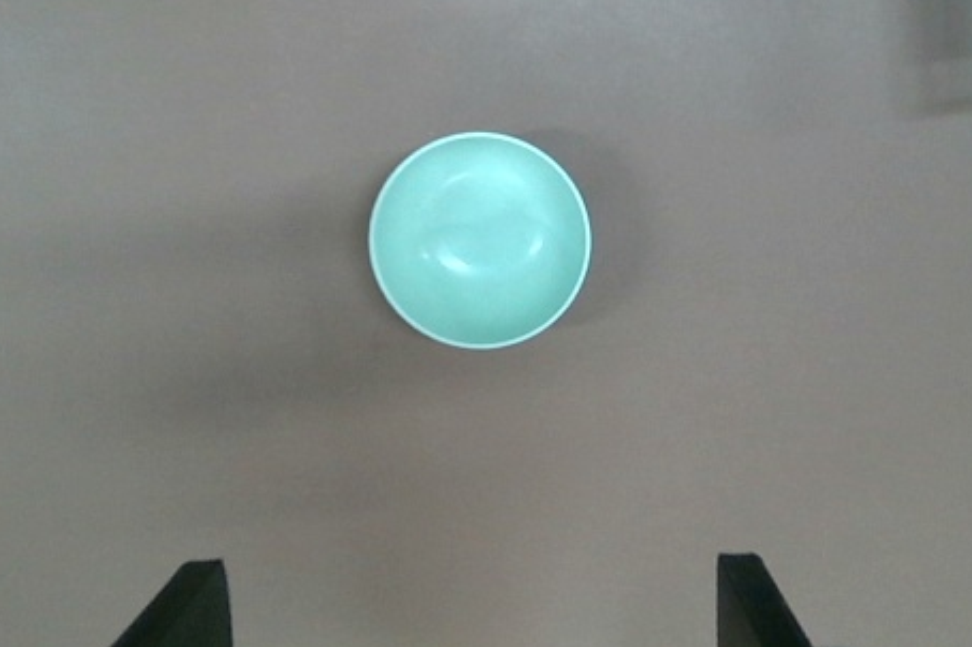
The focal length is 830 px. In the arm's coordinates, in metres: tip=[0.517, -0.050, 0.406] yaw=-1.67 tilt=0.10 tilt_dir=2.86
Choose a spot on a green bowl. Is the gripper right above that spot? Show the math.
Green bowl: at (477, 223)
Spot straight below the gripper: (516, 234)
Gap right in the picture ~ -0.026 m
Gap up in the picture ~ 0.008 m
Picture right, in the arm's axes = (cos(yaw), sin(yaw)) = (cos(-1.67), sin(-1.67)) = (-0.099, -0.995)
Picture up, in the arm's axes = (-sin(yaw), cos(yaw)) = (0.995, -0.099)
Move = gap right * picture right + gap up * picture up = -0.026 * (-0.099, -0.995) + 0.008 * (0.995, -0.099) = (0.011, 0.025) m
Target = tip + move = (0.517, -0.050) + (0.011, 0.025) = (0.528, -0.025) m
Distance to move = sqrt(0.011**2 + 0.025**2) = 0.027 m
Lined up (within 0.02 m)? 0.027 >= 0.02, so no
